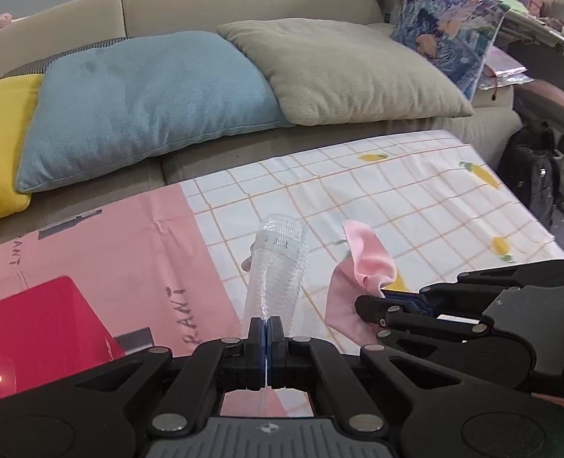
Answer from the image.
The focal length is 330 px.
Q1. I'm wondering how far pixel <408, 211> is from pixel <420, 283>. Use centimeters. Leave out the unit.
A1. 11.3

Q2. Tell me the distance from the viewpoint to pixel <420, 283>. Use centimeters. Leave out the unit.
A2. 32.9

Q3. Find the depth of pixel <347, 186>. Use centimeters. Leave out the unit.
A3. 43.1

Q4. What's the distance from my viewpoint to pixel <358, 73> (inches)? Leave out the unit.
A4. 20.0

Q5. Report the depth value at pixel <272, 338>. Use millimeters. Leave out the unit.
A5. 114

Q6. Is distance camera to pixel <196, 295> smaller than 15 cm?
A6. no

